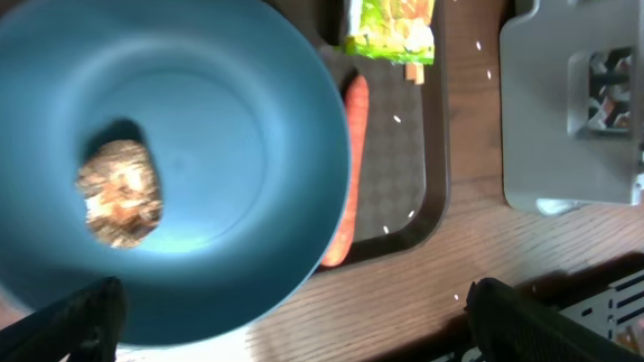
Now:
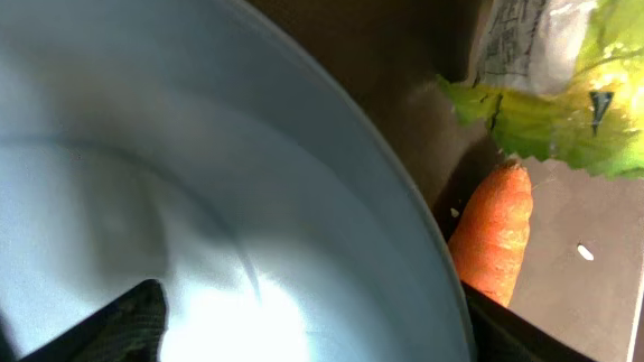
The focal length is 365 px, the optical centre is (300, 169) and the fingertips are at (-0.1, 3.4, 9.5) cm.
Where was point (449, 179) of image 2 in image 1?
[339, 84]
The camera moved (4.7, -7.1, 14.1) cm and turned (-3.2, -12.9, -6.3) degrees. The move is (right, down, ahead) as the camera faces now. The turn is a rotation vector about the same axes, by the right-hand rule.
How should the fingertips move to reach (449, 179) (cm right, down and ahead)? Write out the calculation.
In image 1: (339, 84)
Lens distortion: small
With the camera's turn undone = (339, 84) rotated by (3.2, 12.9, 6.3) degrees = (438, 67)
Parallax in y = 67 - 179 = -112 px
Pixels from centre = 67 - 169 = -102 px
Depth = (focal length * move down - pixels from centre * move ahead) / parallax = (365 * (-7.1) - (-102) * 14.1) / (-112) = (-2591.5 - (-1438.2)) / (-112) = -1153.3 / (-112) = 10.3 cm
Right of the camera = (x - centre x) * depth / focal length = (449 - 300) * 10.3 / 365 = 4.2 cm
Down from the camera = (y - centre y) * depth / focal length = (179 - 169) * 10.3 / 365 = 0.3 cm
From the fingertips = (right, down, depth) - fingertips = (4.2, 0.3, 10.3) - (-0.1, 3.4, 9.5) = (4.3, -3.1, 0.8) cm
Would the fingertips close on that exact spot? no
